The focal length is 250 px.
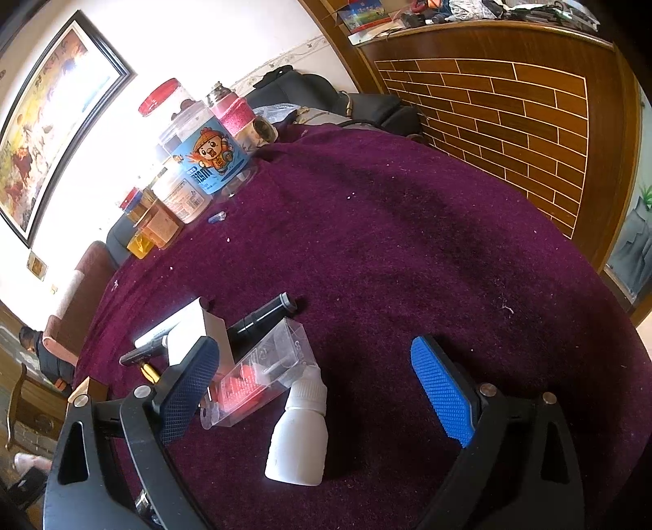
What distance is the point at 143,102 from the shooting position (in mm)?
256

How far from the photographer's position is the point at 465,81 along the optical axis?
476 millimetres

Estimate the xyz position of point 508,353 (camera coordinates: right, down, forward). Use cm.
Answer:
(8.8, 3.8, 8.3)

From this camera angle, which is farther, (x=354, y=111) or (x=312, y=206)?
(x=354, y=111)

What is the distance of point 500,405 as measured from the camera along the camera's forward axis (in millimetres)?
55

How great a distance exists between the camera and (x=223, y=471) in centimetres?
11.5

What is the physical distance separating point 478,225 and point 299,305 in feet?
0.41

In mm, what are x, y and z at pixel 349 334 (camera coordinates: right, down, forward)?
(21, 37, 139)

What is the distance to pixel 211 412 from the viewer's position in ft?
0.44

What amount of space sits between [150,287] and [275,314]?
327mm

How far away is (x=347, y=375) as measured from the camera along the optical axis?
0.406 ft

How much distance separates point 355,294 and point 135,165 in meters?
1.81

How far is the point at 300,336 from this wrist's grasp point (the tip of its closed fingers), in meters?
0.009

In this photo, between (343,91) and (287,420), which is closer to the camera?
(287,420)

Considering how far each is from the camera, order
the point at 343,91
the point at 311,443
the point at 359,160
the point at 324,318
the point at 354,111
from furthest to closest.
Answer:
the point at 343,91 > the point at 354,111 > the point at 359,160 > the point at 324,318 > the point at 311,443

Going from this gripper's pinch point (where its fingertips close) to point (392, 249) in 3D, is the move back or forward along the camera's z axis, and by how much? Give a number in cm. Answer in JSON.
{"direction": "forward", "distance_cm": 2.8}

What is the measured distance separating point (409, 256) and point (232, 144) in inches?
13.08

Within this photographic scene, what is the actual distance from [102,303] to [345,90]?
68.96 inches

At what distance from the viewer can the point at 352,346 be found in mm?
133

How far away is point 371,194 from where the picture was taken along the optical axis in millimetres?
195

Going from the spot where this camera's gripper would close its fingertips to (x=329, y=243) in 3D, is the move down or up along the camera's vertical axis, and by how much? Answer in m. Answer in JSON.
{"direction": "up", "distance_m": 0.056}

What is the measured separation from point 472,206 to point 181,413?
17.6cm

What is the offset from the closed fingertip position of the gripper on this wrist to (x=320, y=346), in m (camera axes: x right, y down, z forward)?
(0.004, 0.010, 0.014)

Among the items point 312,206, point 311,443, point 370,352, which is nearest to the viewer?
point 311,443

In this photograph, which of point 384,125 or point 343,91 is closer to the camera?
point 384,125

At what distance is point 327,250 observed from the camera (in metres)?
0.19

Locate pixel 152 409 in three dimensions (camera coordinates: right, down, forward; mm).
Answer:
(-54, 48, 62)
